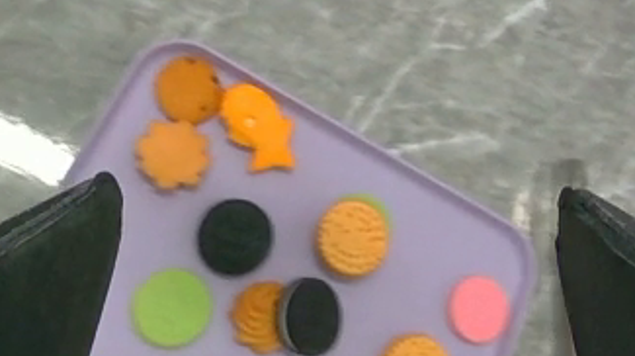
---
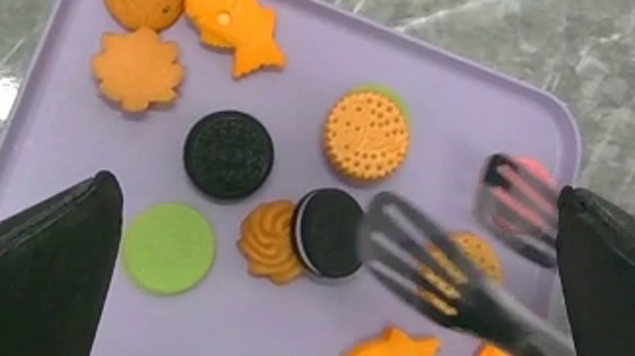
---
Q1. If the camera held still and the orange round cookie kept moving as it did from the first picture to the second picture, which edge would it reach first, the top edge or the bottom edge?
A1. the top edge

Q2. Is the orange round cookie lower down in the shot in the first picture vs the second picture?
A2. yes

